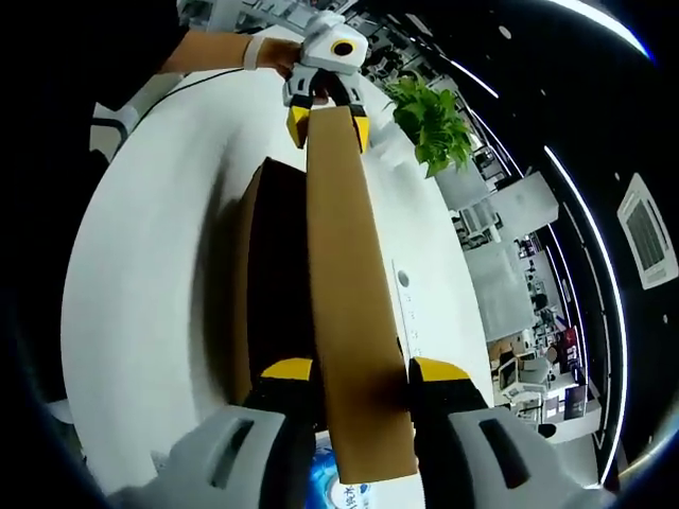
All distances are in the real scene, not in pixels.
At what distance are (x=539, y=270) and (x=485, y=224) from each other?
299.3cm

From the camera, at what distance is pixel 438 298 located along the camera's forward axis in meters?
0.609

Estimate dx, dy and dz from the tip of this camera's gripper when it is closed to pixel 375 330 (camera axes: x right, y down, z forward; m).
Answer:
(-0.002, -0.020, -0.021)

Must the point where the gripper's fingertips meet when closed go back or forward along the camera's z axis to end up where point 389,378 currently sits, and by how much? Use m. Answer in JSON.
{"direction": "back", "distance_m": 0.030}

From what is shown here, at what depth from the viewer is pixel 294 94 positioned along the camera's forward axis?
19.9 cm

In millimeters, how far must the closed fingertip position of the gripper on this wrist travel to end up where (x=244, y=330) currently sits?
109

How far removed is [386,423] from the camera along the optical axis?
0.087 meters

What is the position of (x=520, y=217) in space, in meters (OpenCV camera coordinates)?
(4.221, -1.058, 4.558)

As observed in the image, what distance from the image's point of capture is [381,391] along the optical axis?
3.73 inches

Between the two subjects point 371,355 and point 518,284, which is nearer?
point 371,355

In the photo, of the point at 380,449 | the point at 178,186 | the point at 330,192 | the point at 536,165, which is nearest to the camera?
the point at 380,449

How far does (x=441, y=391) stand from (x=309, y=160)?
0.168 m

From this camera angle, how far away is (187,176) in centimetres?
23.4

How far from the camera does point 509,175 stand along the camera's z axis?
176.06 inches

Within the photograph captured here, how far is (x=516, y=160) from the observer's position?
4211 mm

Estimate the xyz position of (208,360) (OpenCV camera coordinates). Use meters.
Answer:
(-0.161, 0.110, 0.186)

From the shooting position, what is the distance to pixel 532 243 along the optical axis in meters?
4.458

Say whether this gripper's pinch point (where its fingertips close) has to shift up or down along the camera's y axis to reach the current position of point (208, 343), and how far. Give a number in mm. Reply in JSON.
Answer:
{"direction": "down", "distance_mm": 37}

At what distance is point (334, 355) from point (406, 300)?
0.408 m

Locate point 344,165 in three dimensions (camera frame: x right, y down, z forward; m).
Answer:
(-0.009, -0.066, 0.148)

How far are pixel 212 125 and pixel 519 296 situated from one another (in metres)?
1.235

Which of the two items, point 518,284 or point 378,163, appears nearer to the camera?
point 378,163

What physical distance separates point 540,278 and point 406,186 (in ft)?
18.460

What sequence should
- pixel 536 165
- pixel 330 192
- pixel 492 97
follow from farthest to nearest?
1. pixel 536 165
2. pixel 492 97
3. pixel 330 192

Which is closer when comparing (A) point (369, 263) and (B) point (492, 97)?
(A) point (369, 263)

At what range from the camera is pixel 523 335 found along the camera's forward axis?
2125mm

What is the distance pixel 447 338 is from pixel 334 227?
568 millimetres
